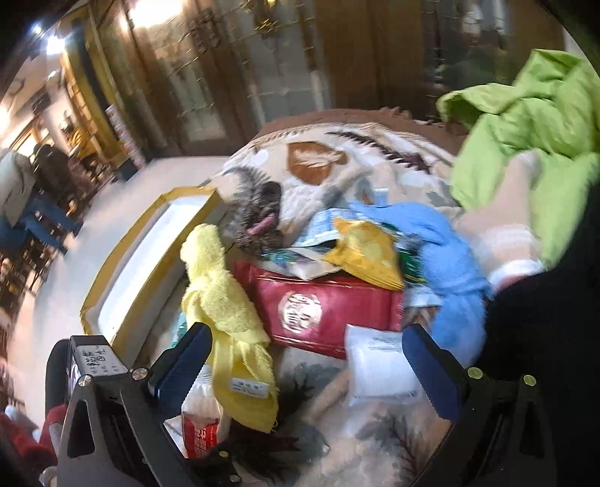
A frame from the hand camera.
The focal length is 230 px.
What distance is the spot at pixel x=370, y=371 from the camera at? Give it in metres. 0.162 m.
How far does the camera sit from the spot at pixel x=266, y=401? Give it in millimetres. I'd estimate 165 mm.
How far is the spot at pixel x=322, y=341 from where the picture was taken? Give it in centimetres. Approximately 18.6 cm.
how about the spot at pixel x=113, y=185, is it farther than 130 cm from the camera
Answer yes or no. Yes
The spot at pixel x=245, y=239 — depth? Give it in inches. 9.7 in.
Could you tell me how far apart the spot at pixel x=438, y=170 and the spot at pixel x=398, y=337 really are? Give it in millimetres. approx 297 mm
